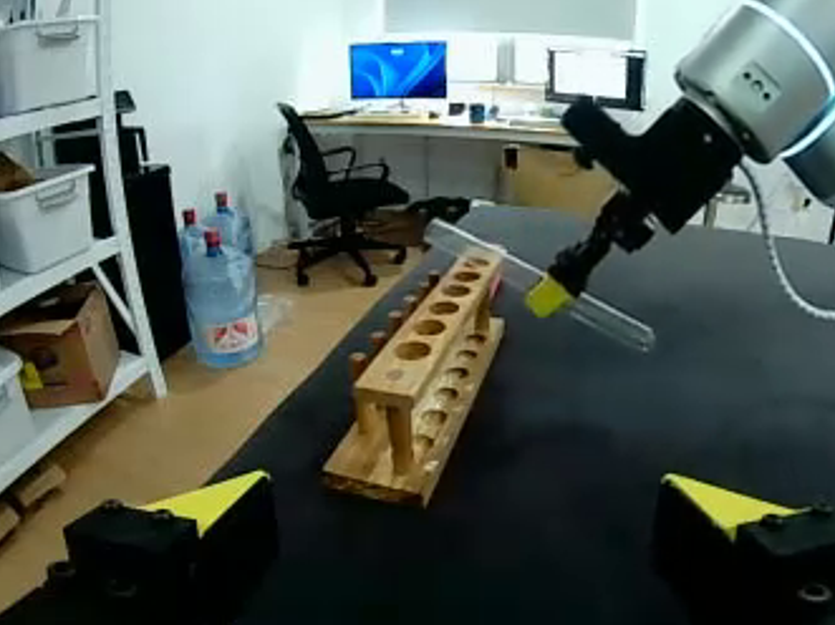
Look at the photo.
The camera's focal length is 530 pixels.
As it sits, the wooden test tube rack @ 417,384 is 3 inches tall.
